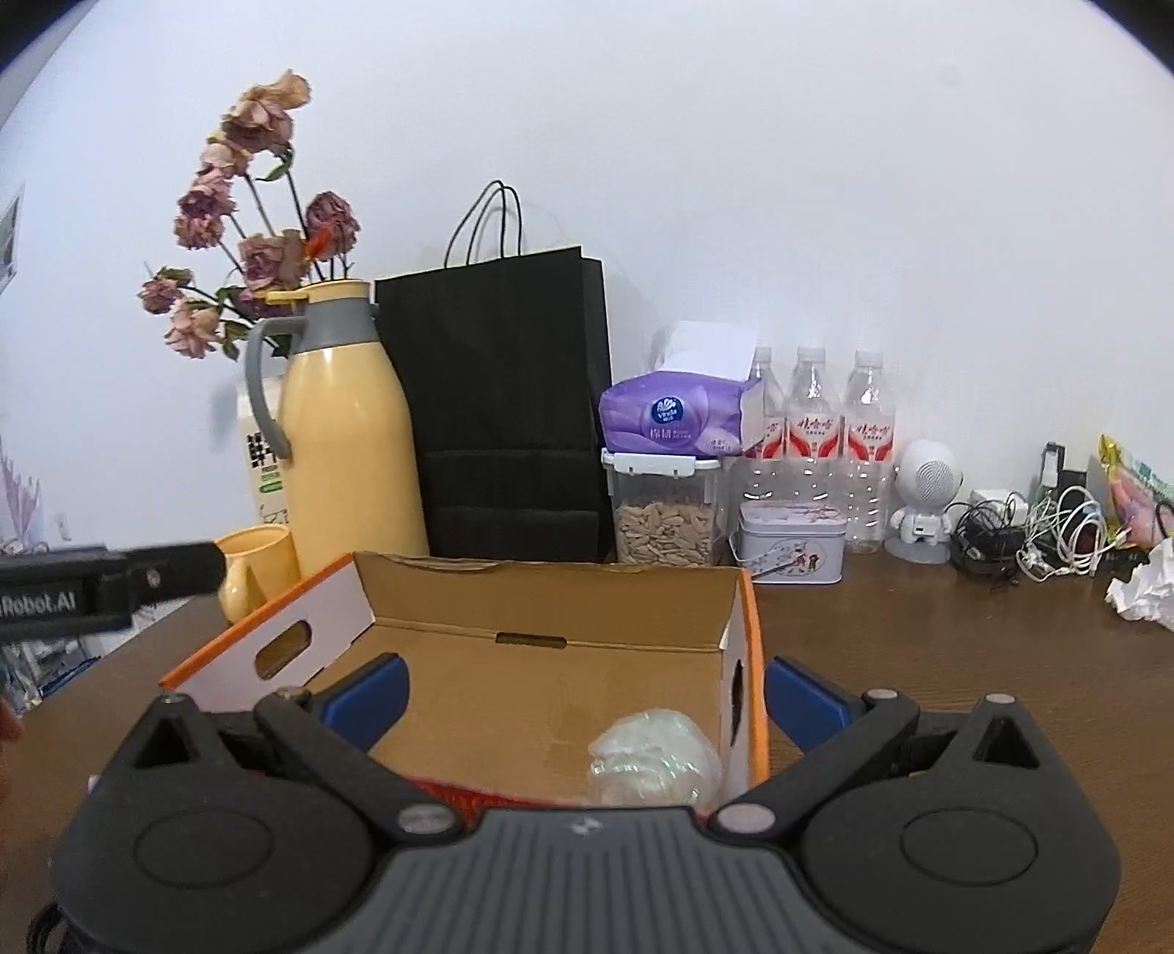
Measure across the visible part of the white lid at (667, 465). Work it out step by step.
True span ~ 10.5 cm
Edge pixels: (603, 461), (714, 468)
Span in pixels = sqrt((714 - 603)**2 + (468 - 461)**2) = 111 px
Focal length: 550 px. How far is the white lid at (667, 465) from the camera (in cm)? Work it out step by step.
Depth = focal length * true span / span in pixels = 550 * 10.5 / 111 = 52.0 cm
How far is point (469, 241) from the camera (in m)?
0.598
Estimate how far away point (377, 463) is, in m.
0.468
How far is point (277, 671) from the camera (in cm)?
34.3
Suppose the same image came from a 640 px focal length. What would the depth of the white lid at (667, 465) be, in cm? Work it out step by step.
Depth = focal length * true span / span in pixels = 640 * 10.5 / 111 = 60.5 cm
